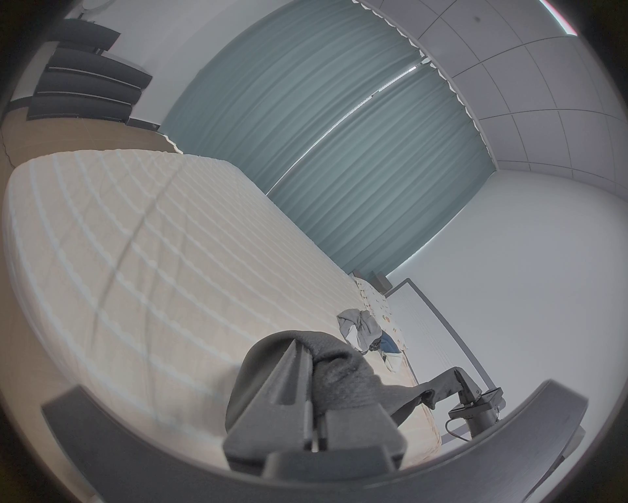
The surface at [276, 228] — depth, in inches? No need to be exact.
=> 41 in
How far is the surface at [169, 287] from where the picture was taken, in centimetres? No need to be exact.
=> 27 cm
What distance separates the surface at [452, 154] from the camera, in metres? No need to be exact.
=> 1.46 m
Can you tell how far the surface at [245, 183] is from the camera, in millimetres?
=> 1163 mm
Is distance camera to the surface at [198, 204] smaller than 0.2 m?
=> No
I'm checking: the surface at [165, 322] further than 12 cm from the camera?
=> Yes
